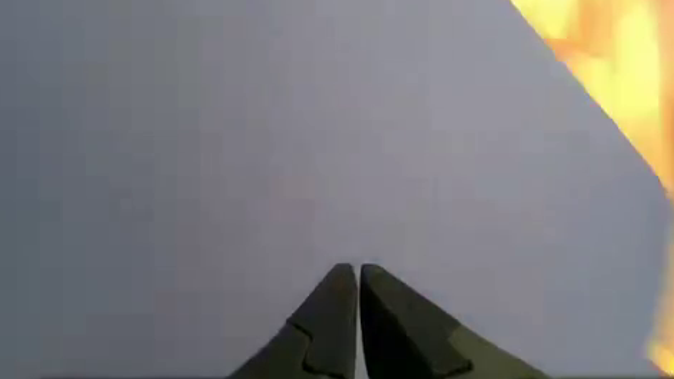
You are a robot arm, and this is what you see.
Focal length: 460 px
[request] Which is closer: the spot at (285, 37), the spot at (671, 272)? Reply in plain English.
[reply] Going with the spot at (285, 37).
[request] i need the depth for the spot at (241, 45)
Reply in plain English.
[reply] 160 millimeters from the camera.
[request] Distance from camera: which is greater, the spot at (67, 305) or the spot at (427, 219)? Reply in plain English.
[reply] The spot at (427, 219), it's more distant.
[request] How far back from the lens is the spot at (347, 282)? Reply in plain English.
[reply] That's 91 millimeters.
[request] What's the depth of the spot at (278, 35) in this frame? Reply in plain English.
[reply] Depth: 168 millimeters.
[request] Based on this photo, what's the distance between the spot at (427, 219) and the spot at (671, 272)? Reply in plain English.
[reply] It comes to 152 millimeters.
